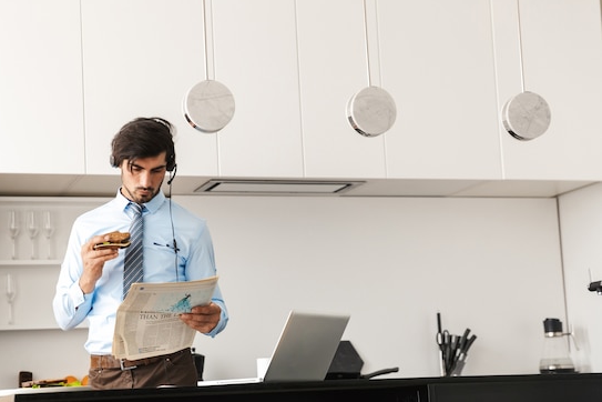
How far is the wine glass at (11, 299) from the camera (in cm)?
425.4
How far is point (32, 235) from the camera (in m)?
4.32
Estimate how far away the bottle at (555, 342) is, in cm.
491.0
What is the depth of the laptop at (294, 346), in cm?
243.9
